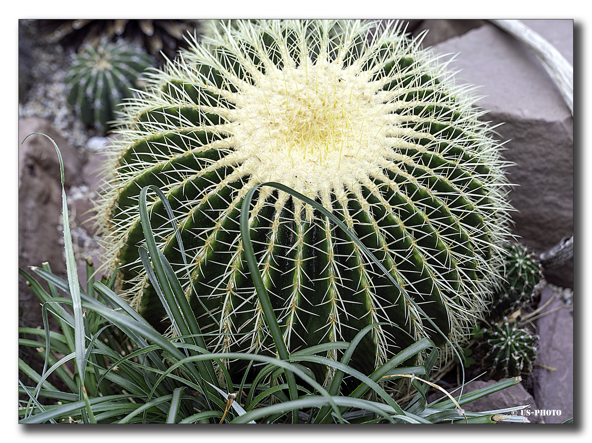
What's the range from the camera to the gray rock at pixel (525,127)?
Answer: About 85.9cm.
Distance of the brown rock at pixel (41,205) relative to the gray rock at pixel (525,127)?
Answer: About 61.8cm.
